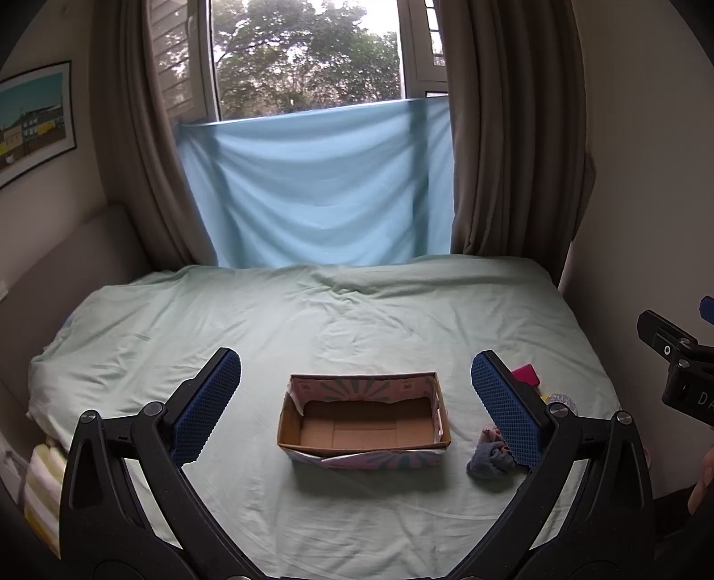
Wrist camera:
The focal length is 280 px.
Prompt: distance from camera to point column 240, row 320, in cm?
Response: About 85.5 centimetres from the camera.

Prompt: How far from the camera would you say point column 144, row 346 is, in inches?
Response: That's 29.2 inches.

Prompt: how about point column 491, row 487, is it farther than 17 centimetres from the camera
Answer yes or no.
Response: Yes

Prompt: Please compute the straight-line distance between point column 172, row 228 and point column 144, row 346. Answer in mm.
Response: ~578 millimetres

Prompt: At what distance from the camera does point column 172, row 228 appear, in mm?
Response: Roughly 1057 millimetres.

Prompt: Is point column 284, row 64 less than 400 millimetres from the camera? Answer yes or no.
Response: No

